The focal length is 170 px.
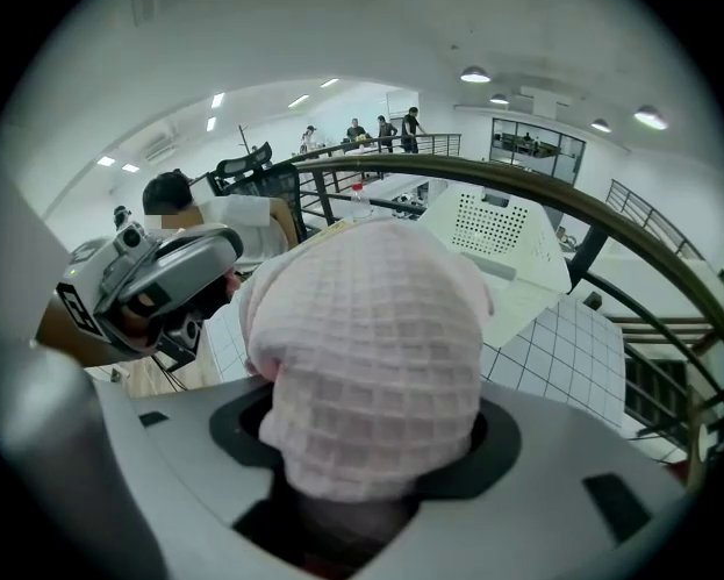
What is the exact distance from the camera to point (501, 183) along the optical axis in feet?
1.30

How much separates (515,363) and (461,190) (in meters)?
0.46

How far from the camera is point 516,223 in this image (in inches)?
14.67

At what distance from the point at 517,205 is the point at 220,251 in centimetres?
60.4

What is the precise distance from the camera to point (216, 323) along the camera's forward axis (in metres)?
0.48

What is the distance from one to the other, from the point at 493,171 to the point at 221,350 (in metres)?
0.98

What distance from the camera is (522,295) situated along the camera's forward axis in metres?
0.20

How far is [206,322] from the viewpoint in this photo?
1.634ft

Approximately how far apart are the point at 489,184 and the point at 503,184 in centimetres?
4.6

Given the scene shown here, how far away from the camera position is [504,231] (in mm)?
408

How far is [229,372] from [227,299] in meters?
0.37

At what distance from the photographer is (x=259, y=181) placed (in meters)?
0.87

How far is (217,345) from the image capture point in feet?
1.40

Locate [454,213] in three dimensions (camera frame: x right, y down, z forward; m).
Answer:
(0.280, -0.231, 0.462)

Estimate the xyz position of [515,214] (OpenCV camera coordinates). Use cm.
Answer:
(42.3, -20.6, 36.2)

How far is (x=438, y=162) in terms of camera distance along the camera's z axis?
0.50 meters

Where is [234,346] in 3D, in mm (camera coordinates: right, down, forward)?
(-359, 162, 416)

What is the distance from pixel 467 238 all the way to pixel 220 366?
82.0 cm
